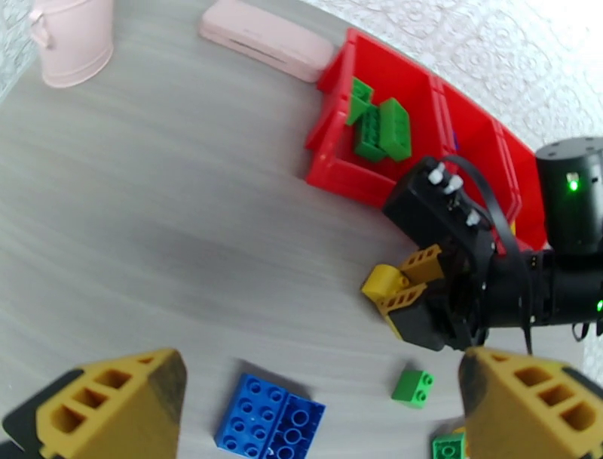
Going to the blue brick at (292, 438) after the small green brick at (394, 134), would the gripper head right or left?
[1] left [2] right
1
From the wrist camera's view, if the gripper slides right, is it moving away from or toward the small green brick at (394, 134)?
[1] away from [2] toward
2
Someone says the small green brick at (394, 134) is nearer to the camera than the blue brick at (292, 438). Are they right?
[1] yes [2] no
2
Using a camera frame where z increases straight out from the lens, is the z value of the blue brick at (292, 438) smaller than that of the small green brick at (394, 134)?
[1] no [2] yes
2
